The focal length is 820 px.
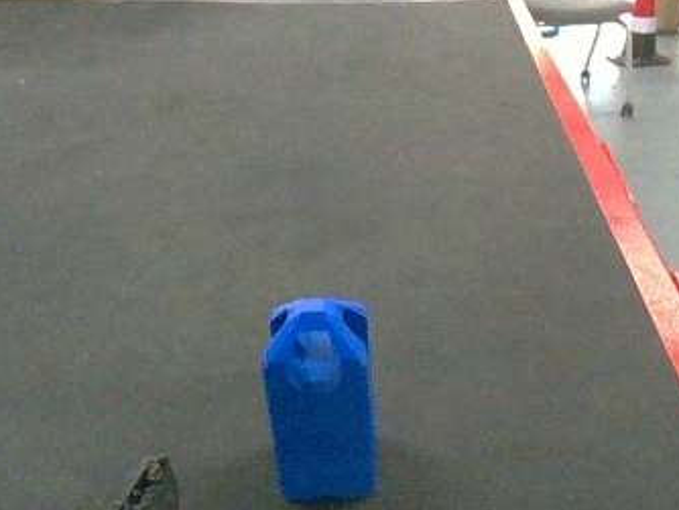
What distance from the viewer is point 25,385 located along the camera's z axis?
0.492 m

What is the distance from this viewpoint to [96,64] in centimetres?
113.3

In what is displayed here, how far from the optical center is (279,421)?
36.6 cm

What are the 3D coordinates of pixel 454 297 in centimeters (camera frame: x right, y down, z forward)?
(8.0, 3.0, 55.4)

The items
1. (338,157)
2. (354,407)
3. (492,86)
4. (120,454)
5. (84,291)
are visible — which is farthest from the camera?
(492,86)

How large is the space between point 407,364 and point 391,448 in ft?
0.252

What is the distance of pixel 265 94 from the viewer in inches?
39.19

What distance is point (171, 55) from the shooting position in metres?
1.156

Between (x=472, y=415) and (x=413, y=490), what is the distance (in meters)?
0.067

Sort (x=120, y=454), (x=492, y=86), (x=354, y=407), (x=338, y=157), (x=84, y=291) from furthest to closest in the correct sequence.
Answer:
(x=492, y=86) > (x=338, y=157) > (x=84, y=291) > (x=120, y=454) > (x=354, y=407)

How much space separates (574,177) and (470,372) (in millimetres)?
330

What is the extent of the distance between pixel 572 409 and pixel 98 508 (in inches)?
15.17

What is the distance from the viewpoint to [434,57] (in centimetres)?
110.7

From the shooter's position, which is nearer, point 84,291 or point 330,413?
point 330,413

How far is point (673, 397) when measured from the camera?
43.9 centimetres

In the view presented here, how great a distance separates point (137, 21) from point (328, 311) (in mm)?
1114

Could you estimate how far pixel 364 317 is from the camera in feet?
1.234

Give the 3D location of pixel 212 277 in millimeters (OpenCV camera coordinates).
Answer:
(-90, 17, 601)

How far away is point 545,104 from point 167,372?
0.603m

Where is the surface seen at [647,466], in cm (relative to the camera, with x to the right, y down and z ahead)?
(15.6, 10.7, 39.2)

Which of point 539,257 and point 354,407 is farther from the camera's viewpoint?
point 539,257

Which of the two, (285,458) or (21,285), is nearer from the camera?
(285,458)

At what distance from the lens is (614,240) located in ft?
2.033
